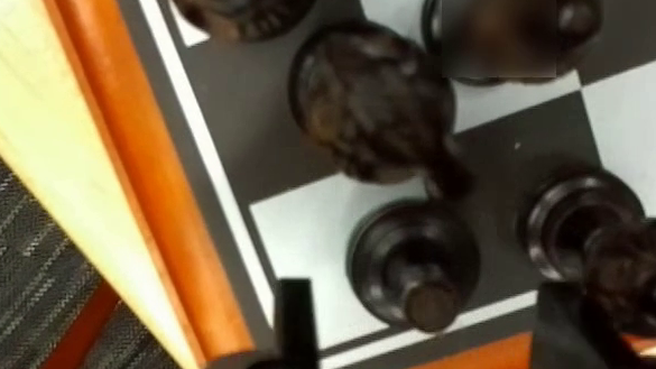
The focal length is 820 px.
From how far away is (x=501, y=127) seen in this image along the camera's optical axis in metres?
0.19

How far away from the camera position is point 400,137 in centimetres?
10.3

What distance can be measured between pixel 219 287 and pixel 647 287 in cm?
10.4

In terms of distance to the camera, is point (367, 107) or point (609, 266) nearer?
point (367, 107)

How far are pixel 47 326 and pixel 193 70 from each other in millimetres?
1229

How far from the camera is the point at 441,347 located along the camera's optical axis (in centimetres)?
19.9

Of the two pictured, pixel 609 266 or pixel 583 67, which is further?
pixel 583 67

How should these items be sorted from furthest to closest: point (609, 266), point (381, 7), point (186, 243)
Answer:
1. point (186, 243)
2. point (381, 7)
3. point (609, 266)

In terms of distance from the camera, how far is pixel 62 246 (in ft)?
4.19

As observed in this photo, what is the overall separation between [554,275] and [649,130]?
0.126 ft

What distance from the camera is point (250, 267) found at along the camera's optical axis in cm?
19.7

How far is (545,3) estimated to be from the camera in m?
0.13

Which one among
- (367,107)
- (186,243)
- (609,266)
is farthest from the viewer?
(186,243)

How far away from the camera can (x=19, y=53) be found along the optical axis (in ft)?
0.68

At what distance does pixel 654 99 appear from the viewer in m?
0.19

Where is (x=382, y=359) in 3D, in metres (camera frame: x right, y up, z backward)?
(0.013, -0.043, -0.201)

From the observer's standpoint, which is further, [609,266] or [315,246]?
[315,246]

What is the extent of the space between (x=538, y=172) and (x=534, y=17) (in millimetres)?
65

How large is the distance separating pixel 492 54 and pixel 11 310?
1.30 m

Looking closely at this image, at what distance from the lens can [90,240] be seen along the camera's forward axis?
22.0cm

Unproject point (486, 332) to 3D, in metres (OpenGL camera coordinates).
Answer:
(0.038, -0.036, -0.199)

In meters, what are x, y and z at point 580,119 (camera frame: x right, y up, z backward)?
(0.056, 0.014, -0.190)

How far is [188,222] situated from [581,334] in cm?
10.0
